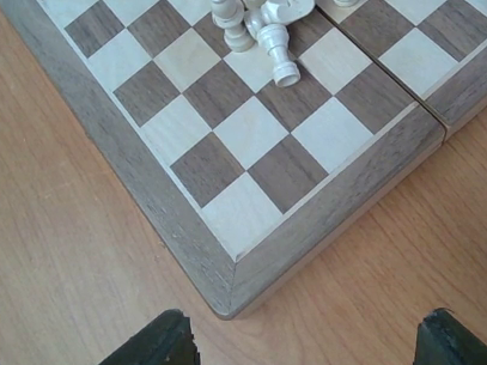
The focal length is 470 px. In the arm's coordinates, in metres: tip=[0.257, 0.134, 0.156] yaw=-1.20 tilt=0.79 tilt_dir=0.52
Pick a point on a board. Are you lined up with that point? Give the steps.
Board: at (248, 172)
Where the gripper would land if lowered straight down: (346, 333)
Error right in the picture ≈ -0.047 m
Error up in the picture ≈ 0.077 m
Picture right, in the arm's axes = (cos(yaw), sin(yaw)) = (cos(-1.20), sin(-1.20)) = (0.362, -0.932)
Picture up, in the arm's axes = (-sin(yaw), cos(yaw)) = (0.932, 0.362)
Move = error right × picture right + error up × picture up = -0.047 × (0.362, -0.932) + 0.077 × (0.932, 0.362) = (0.055, 0.072) m
Goal = tip + move = (0.257, 0.134) + (0.055, 0.072) = (0.312, 0.206) m
Length of the move = √(0.055² + 0.072²) = 0.091 m
Lined up (within 0.02 m)? 0.091 ≥ 0.02, so no
